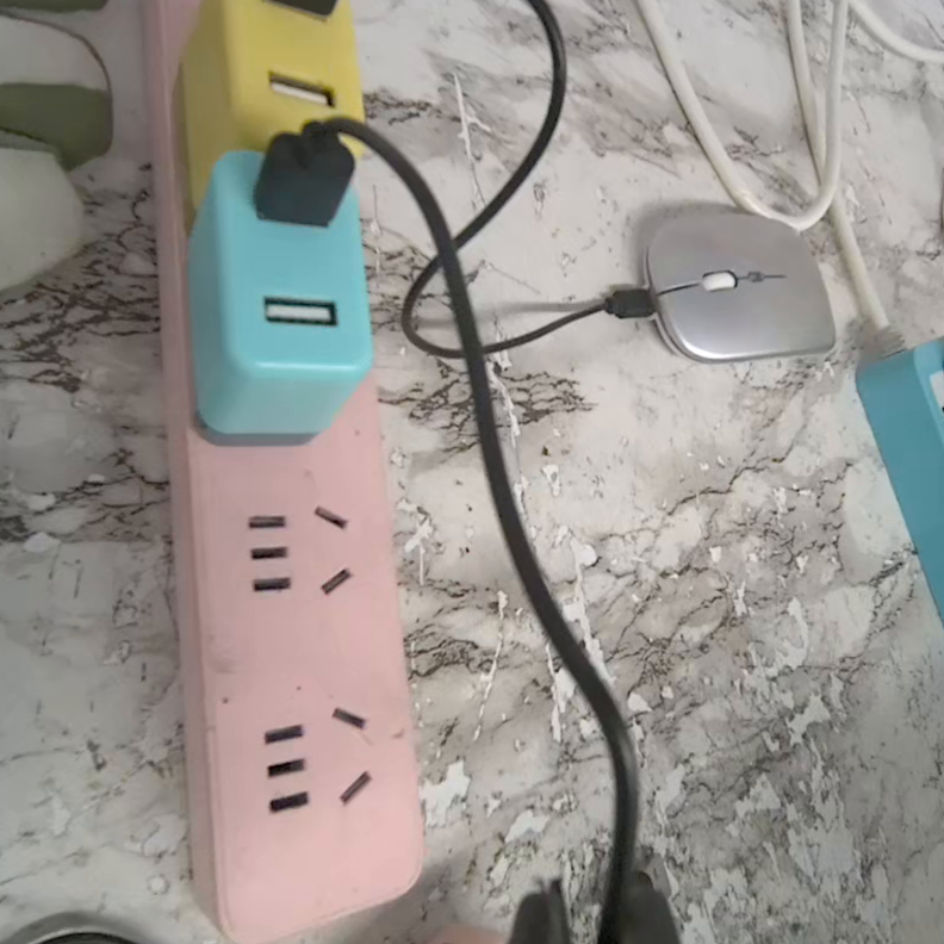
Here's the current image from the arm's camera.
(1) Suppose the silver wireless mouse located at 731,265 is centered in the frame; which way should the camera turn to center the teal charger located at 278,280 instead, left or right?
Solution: left
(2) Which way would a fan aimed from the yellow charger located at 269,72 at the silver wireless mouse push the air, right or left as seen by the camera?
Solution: right
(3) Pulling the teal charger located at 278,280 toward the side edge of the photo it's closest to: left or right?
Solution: left
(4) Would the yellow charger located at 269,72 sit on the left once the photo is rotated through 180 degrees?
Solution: no
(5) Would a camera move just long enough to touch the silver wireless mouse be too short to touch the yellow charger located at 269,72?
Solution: no
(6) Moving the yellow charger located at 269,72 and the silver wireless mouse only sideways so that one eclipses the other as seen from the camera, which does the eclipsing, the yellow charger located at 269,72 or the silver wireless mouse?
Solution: the yellow charger
